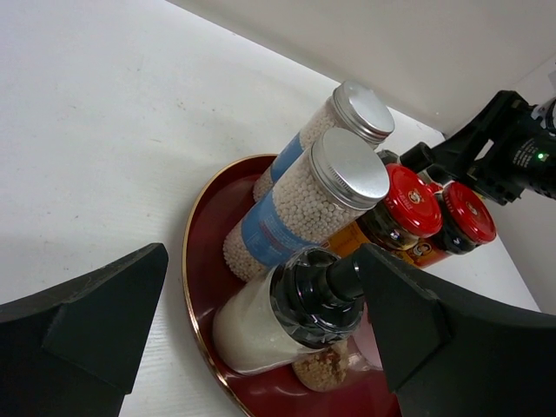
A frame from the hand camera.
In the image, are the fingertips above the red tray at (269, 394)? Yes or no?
Yes
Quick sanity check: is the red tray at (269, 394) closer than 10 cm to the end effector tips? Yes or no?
No
